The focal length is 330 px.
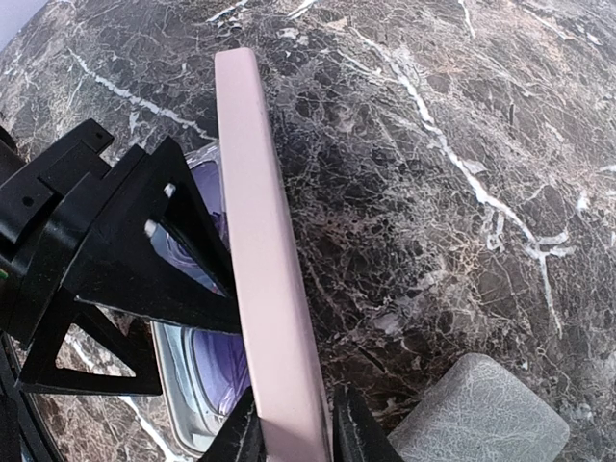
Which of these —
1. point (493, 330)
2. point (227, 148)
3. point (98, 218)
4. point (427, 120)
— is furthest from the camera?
point (427, 120)

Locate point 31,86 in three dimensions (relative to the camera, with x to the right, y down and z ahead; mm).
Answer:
(-318, -173, 275)

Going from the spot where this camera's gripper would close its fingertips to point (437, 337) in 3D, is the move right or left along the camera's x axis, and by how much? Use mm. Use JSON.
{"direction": "right", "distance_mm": 67}

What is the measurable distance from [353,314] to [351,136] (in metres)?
0.097

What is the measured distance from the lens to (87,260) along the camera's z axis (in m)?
0.066

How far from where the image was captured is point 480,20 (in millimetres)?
185

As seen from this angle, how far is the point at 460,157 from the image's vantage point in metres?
0.164

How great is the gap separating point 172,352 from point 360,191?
131 millimetres

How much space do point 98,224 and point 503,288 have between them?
0.172 metres

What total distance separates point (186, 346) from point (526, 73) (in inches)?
10.63

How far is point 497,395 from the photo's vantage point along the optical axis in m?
0.103

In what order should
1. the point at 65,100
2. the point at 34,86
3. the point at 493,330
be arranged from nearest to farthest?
1. the point at 493,330
2. the point at 65,100
3. the point at 34,86

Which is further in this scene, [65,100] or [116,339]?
[65,100]

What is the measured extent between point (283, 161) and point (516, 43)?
0.627 feet

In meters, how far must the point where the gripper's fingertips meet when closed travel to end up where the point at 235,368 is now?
0.062

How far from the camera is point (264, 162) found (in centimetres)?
9.1

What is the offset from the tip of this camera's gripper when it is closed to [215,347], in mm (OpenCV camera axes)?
(-41, 5, 58)

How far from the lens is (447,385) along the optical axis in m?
0.120

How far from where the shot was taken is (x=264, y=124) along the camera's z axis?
96 mm

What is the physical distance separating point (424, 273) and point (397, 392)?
2.35 inches

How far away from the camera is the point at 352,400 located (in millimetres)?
79

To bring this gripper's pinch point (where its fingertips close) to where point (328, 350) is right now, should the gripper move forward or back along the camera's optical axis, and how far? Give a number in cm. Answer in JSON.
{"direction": "forward", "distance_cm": 6.0}

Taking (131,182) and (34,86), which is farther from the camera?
(34,86)

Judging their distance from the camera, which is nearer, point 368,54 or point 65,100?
point 368,54

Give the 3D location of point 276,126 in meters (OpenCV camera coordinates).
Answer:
(-0.013, -0.062, 0.189)

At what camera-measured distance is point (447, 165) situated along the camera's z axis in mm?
165

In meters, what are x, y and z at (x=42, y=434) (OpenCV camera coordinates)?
(-0.199, 0.157, 0.168)
